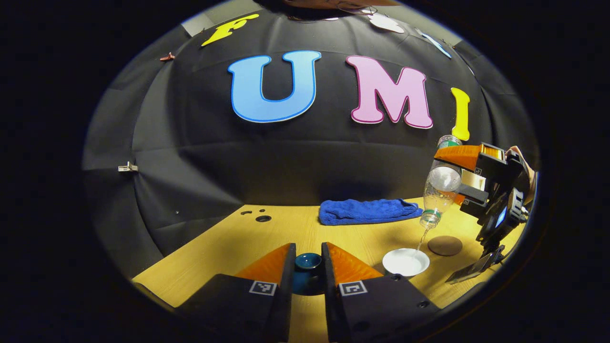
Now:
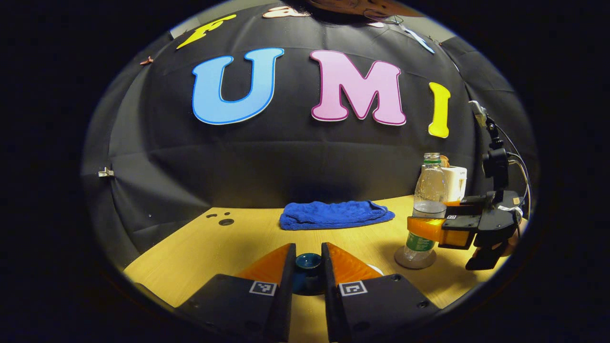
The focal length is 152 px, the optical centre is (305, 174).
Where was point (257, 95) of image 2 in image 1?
[299, 96]
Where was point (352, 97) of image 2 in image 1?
[387, 102]
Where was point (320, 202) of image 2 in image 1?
[354, 200]
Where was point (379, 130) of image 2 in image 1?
[409, 133]
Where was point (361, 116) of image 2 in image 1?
[394, 119]
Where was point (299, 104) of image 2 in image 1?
[339, 106]
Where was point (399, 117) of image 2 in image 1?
[426, 121]
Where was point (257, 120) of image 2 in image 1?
[299, 120]
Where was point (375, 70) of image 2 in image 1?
[404, 76]
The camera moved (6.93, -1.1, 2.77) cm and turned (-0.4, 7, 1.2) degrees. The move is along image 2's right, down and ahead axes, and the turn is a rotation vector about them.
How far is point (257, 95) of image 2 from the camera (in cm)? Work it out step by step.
Same point in image 1: (299, 96)
Lens distortion: too large to triangulate
Depth ≈ 39.2 cm
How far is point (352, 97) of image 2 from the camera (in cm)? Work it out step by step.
Same point in image 1: (387, 102)
Lens distortion: too large to triangulate
Depth ≈ 42.4 cm
